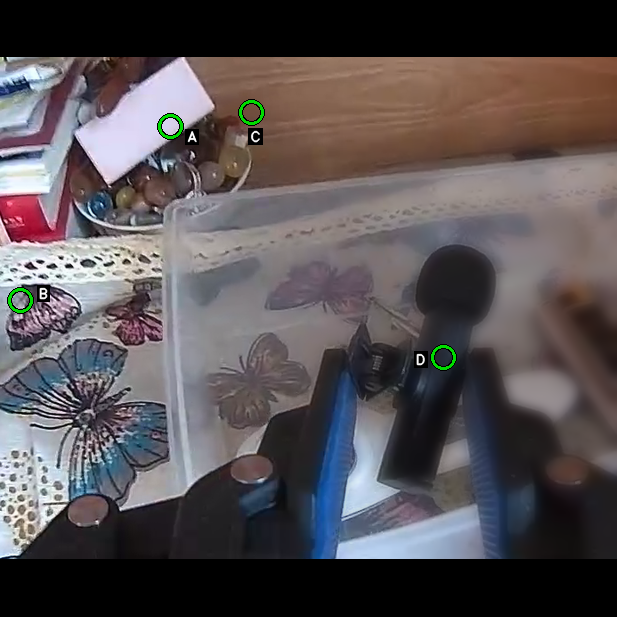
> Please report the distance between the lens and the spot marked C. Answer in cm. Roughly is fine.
Approximately 35 centimeters.
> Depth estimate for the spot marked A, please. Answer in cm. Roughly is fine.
It's 27 centimeters away.
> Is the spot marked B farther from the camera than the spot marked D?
Yes
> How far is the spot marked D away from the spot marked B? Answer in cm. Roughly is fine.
~23 centimeters
